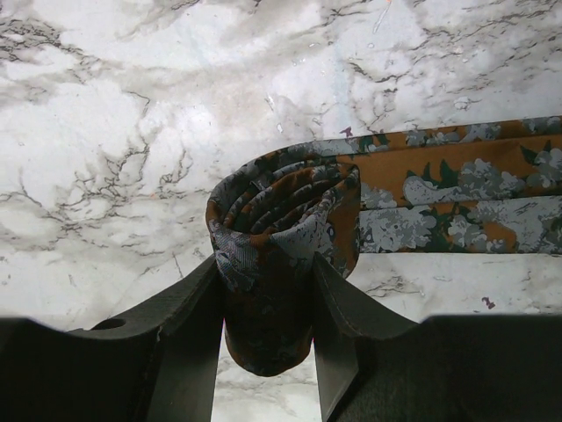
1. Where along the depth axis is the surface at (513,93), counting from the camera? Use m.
0.179 m.
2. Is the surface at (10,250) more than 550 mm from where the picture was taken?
No.
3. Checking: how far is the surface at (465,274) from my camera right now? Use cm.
20.9 cm.
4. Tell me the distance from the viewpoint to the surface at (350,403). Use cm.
6.8 cm.
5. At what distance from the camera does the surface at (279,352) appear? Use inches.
5.4 in.
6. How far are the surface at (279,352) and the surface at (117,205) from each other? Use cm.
15.1 cm.
